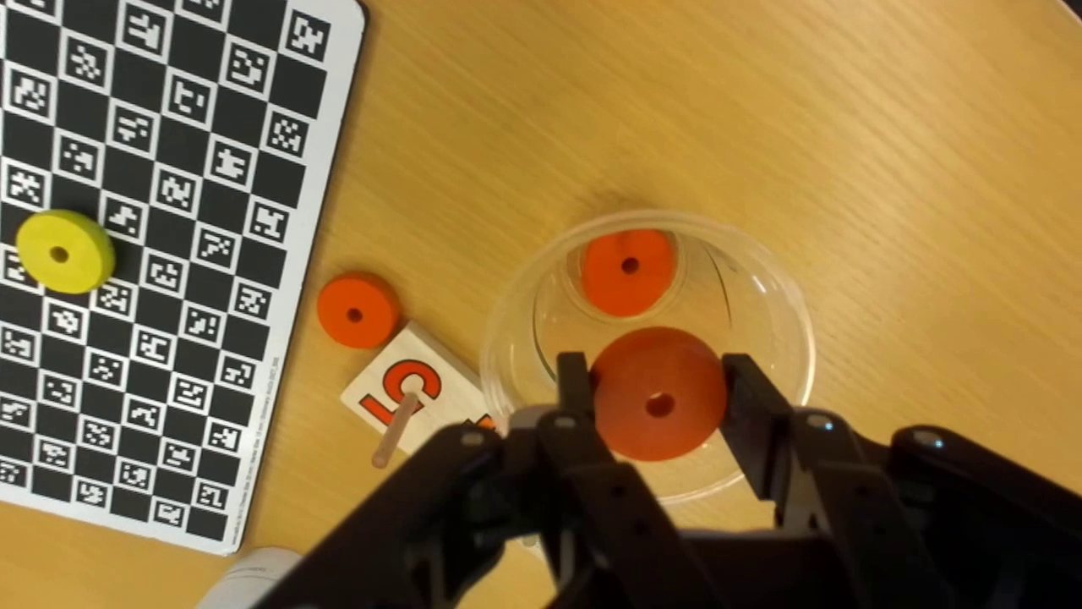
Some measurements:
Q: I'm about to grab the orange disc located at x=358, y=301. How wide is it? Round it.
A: 4 cm
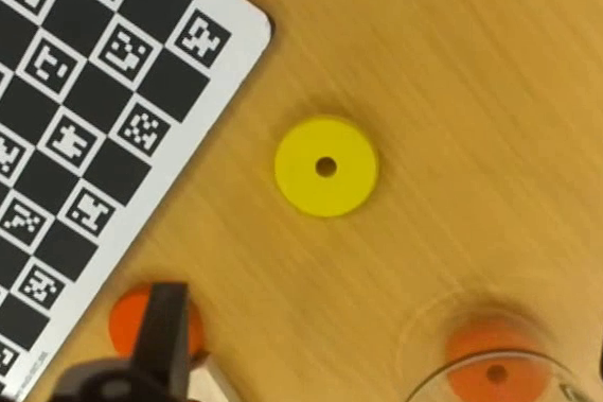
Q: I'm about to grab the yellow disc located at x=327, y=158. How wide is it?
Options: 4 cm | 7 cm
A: 4 cm
